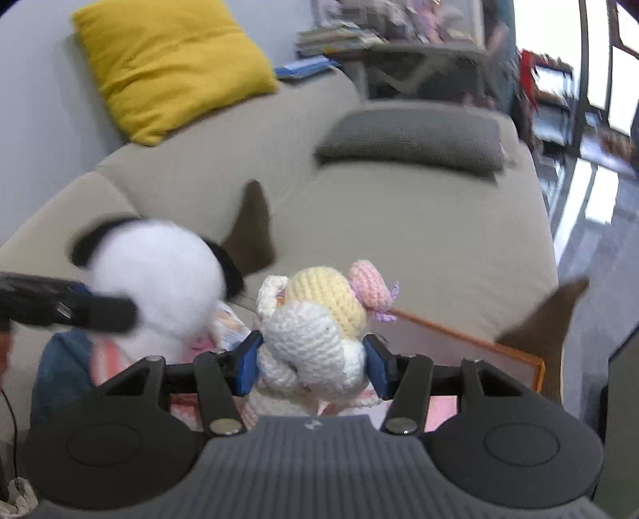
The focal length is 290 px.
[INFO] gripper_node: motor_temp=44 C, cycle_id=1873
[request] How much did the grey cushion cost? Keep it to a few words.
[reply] Can't tell from a photo.
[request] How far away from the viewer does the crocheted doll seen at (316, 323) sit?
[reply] 11.2 centimetres.
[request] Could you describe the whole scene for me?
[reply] A dark gripper with blue-tipped fingers is holding a crocheted toy in front of a beige sofa. A blurry black-and-white panda plush is off to the left, and yellow and grey cushions rest on the sofa. Behind it are a cluttered table and a shiny floor near bright windows.
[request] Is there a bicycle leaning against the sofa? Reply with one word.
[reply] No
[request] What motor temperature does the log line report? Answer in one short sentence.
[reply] The log reports a motor temperature of 44 C.
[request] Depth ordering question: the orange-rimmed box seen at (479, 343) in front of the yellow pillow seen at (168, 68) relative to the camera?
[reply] Yes.
